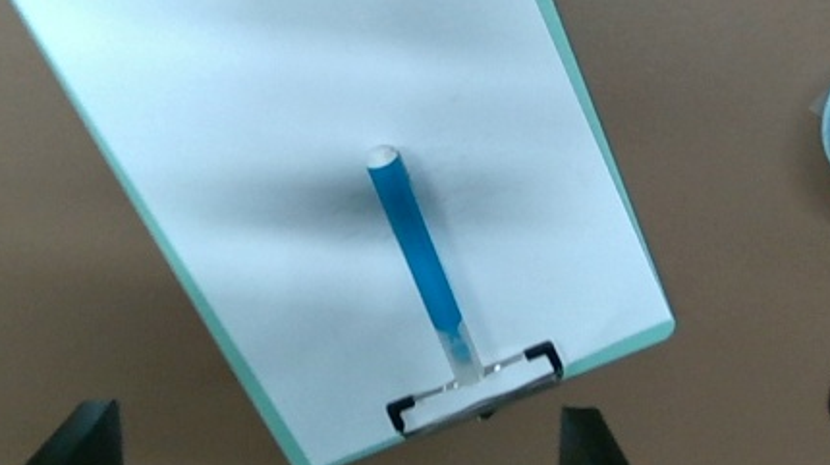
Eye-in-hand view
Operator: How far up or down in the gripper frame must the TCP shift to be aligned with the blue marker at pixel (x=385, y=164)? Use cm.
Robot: Up: 3.3 cm.
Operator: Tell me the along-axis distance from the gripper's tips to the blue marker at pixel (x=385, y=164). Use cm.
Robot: About 19.0 cm.
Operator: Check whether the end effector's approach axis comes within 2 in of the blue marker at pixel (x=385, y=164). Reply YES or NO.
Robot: YES.
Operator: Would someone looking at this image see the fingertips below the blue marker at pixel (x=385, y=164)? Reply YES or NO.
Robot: YES.
